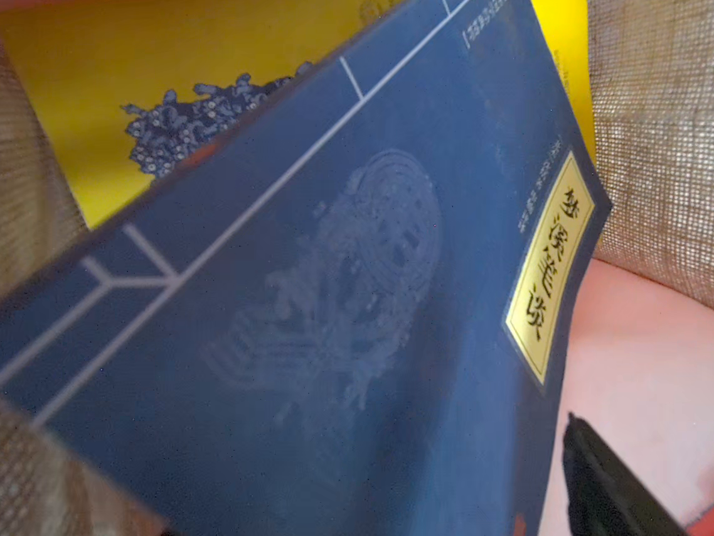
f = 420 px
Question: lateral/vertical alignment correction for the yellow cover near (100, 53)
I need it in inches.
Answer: 3.6 inches left, then 2.8 inches up.

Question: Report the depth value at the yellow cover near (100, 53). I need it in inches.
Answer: 4.7 inches.

